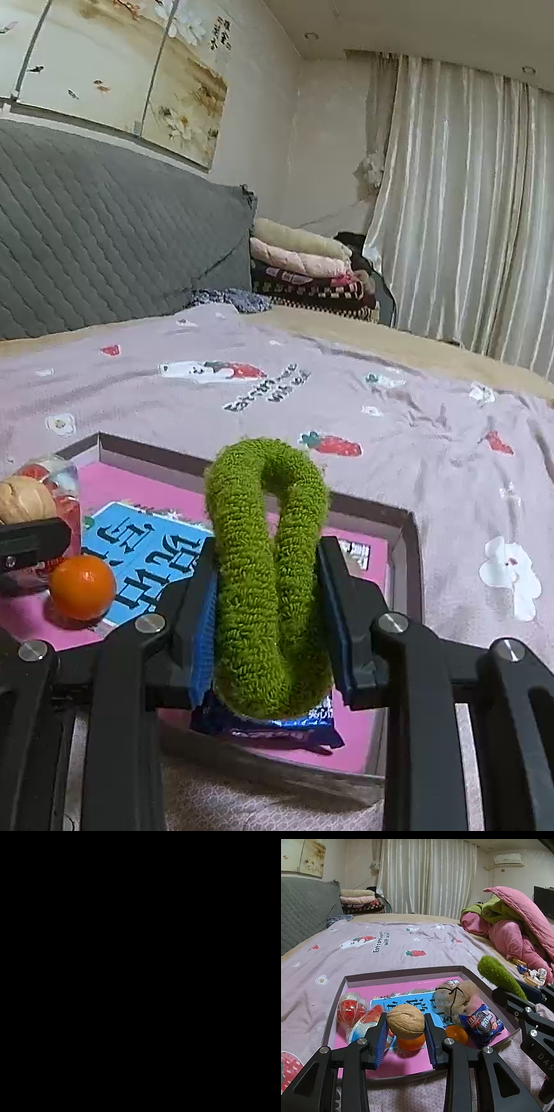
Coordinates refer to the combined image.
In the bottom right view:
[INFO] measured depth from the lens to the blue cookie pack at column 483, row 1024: 0.163 m.
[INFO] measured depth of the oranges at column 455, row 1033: 0.152 m.
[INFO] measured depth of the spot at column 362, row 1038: 0.075 m.
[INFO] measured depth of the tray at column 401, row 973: 0.300 m.
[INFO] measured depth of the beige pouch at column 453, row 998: 0.204 m.
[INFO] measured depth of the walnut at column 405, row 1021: 0.095 m.
